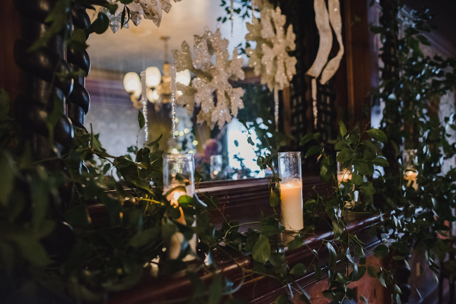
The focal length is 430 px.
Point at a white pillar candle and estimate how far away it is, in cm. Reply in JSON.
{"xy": [291, 204], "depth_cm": 105.0}
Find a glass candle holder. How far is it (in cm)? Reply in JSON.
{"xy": [182, 180], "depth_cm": 80.9}
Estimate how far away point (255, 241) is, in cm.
86.8
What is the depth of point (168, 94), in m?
1.430
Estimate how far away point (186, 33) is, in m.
1.506
